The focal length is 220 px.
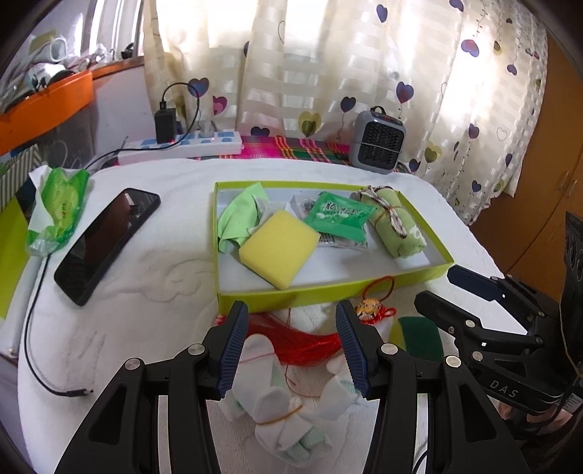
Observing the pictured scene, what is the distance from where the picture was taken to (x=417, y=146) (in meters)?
0.528

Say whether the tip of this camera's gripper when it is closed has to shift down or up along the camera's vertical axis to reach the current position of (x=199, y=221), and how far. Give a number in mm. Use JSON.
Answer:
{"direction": "up", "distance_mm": 65}

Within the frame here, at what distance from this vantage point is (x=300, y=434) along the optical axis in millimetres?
102

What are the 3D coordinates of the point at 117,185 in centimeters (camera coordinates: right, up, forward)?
(-26.2, 9.4, 25.4)

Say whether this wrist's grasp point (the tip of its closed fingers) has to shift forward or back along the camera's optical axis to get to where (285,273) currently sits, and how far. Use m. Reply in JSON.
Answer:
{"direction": "forward", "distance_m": 0.050}

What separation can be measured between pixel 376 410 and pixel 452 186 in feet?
3.293

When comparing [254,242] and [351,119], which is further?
[351,119]

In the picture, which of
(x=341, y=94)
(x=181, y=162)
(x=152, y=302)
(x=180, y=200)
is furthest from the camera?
(x=341, y=94)

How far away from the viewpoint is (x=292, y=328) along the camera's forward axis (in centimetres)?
18.1

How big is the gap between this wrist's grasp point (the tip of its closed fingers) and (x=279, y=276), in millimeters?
51

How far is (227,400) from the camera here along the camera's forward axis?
0.426 ft

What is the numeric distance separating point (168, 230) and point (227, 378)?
200 millimetres

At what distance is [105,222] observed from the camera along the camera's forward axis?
0.197 metres

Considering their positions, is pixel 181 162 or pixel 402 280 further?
pixel 181 162

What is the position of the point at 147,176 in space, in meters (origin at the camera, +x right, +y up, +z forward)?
(-0.221, 0.110, 0.282)

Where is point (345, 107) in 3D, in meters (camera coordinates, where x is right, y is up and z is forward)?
(0.131, 0.335, 0.449)

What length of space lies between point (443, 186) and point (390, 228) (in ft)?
2.531

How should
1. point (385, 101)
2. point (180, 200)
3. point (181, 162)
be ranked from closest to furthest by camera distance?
point (180, 200) → point (181, 162) → point (385, 101)

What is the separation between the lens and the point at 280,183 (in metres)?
0.266

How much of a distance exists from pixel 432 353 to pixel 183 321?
0.217m

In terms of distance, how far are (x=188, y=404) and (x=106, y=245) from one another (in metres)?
0.218

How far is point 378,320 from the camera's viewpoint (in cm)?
16.1

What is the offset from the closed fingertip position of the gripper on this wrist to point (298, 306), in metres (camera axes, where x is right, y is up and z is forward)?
(0.007, -0.016, 0.060)

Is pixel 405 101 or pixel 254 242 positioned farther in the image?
pixel 405 101

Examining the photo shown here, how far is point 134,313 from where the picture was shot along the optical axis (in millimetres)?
156

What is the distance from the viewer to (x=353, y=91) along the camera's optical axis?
416mm

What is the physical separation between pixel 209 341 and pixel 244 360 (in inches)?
2.49
